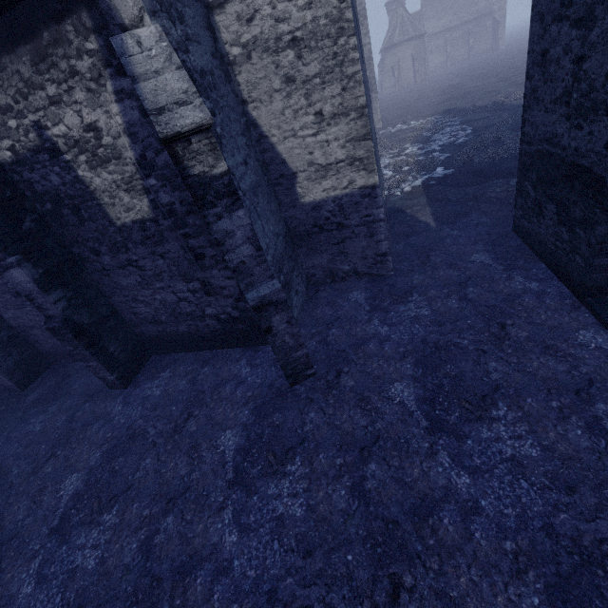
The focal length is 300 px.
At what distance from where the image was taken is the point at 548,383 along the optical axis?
4.79m

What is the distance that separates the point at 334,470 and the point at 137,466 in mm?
3903

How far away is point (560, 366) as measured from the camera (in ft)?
16.3

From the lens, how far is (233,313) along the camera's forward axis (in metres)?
7.22

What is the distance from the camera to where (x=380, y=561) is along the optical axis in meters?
3.66

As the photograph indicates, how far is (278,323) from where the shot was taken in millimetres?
5430

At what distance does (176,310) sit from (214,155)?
4.50 metres

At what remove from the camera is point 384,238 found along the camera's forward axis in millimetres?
7949

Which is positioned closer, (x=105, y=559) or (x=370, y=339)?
(x=105, y=559)

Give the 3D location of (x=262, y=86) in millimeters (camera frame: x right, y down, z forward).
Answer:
(-869, -4563, 6391)

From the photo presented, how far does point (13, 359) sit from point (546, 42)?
1526cm

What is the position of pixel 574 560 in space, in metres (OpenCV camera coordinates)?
(2.85, 2.70, 3.21)

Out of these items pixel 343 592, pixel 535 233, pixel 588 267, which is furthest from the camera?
pixel 535 233

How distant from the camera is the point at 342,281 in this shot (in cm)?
900

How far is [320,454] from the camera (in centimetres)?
496

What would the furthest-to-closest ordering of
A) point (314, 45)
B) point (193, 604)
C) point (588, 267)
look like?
1. point (314, 45)
2. point (588, 267)
3. point (193, 604)

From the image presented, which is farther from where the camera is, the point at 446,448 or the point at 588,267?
the point at 588,267

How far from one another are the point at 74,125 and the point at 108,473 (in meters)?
6.40

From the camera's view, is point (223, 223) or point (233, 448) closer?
point (223, 223)

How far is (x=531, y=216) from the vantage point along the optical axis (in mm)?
7215

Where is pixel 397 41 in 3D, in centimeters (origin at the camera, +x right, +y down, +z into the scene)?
(1694, -4755, 5503)

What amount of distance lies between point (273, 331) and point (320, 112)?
477cm

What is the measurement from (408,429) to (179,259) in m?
5.52
